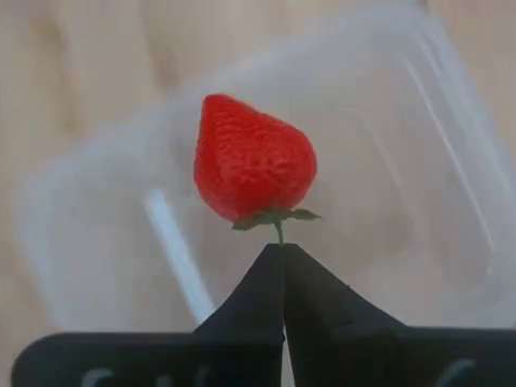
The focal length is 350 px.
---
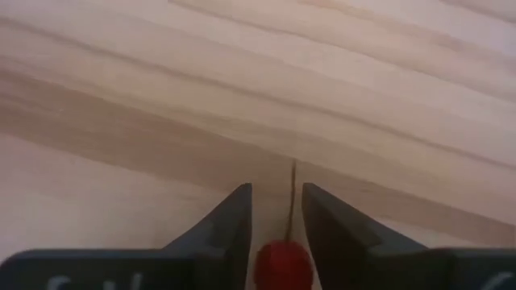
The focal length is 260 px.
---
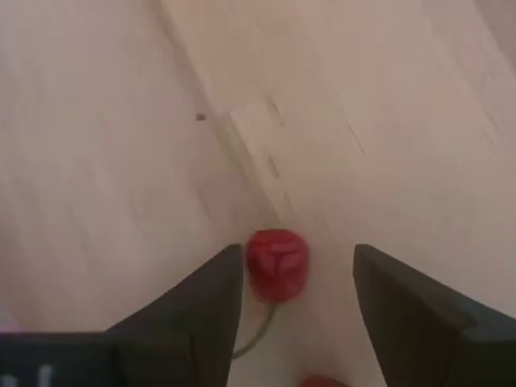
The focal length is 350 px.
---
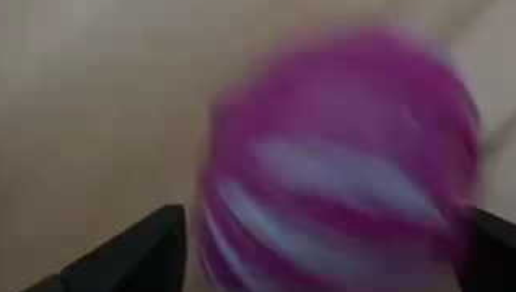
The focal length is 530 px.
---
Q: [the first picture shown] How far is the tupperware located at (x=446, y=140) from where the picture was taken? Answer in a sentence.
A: The depth is 166 mm.
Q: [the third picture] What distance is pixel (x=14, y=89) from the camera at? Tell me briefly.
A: About 140 mm from the camera.
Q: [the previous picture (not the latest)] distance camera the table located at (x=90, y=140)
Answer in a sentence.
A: I'd estimate 136 mm.
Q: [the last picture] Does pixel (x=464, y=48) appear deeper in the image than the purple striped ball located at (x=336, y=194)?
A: yes
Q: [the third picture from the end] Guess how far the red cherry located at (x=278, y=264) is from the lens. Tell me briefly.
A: About 97 mm from the camera.
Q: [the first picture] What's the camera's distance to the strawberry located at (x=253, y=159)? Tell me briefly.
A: 105 mm from the camera.
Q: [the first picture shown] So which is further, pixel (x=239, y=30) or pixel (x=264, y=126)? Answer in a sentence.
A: Pixel (x=239, y=30) is more distant.
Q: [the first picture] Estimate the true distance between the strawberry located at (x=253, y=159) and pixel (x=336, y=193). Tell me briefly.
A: Approximately 77 mm.
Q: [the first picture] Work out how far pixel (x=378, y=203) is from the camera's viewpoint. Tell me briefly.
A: Close to 169 mm.
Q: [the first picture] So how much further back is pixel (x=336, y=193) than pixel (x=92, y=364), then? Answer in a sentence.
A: Pixel (x=336, y=193) is 137 mm farther back.
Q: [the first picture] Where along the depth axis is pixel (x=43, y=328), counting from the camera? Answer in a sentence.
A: I'd estimate 187 mm.
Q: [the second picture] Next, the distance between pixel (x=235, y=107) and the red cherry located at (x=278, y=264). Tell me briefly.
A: approx 70 mm
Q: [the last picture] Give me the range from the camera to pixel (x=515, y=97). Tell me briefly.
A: 115 mm or so.
